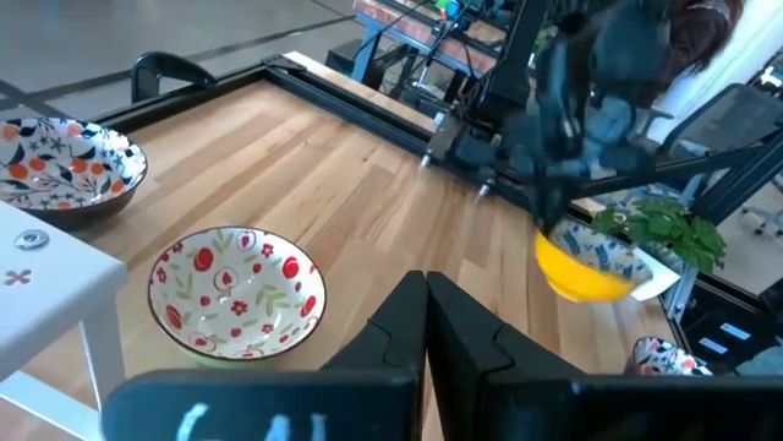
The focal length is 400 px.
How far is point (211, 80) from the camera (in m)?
0.551
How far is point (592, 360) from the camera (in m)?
0.445
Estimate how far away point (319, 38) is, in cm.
367.3
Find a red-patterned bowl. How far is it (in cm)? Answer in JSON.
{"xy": [235, 288], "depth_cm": 33.1}
